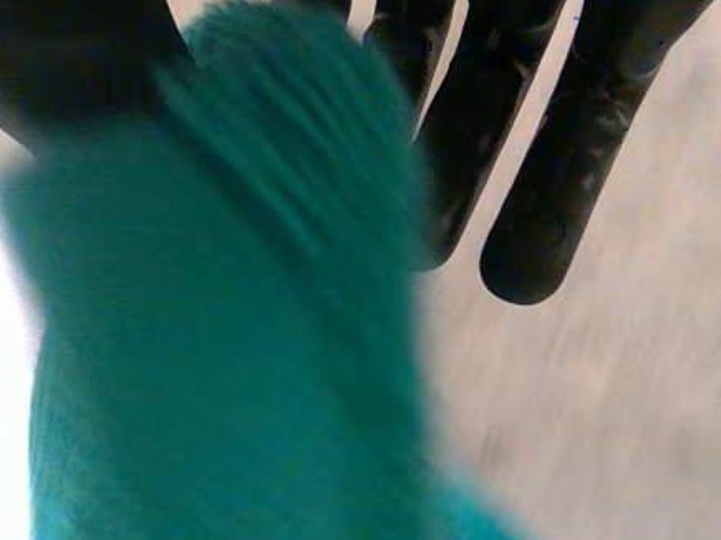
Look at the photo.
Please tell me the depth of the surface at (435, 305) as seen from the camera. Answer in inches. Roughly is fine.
22 inches.
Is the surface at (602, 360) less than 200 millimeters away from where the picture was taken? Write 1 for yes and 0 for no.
0
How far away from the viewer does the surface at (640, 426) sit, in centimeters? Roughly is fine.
51 centimeters.
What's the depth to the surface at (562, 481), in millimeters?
529 millimeters.
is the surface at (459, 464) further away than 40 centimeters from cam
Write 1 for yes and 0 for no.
1
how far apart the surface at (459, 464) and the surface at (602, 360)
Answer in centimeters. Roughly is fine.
15 centimeters.
